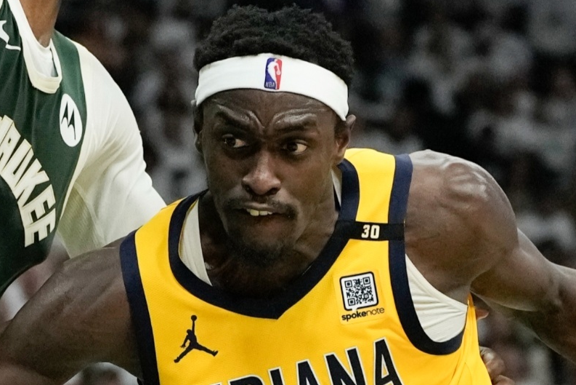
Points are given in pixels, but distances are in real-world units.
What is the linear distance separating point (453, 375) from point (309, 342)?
317 millimetres

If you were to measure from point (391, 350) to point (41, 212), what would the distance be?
86cm

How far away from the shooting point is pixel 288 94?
3420mm

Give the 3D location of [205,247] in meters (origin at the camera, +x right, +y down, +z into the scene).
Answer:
(-0.17, 0.11, 3.57)

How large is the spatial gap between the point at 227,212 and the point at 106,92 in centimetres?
80

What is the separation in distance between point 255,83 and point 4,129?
58 centimetres

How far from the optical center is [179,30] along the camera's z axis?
1490 centimetres

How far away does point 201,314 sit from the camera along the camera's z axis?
351 centimetres

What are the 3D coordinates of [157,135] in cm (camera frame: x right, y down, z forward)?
(-100, -43, 1342)

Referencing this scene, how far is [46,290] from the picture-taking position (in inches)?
140

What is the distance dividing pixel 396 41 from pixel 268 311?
42.5 feet

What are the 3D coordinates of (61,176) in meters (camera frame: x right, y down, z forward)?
(-0.50, -0.04, 3.85)

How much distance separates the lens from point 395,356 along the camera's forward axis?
3476 millimetres

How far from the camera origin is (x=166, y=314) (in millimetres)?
3506

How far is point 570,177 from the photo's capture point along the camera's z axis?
51.0ft

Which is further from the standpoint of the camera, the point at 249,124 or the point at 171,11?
the point at 171,11

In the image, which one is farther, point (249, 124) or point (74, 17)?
point (74, 17)

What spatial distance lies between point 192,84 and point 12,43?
1053 centimetres

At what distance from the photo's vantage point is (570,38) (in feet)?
57.2

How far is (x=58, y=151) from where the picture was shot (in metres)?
3.82

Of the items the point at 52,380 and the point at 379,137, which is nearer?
the point at 52,380
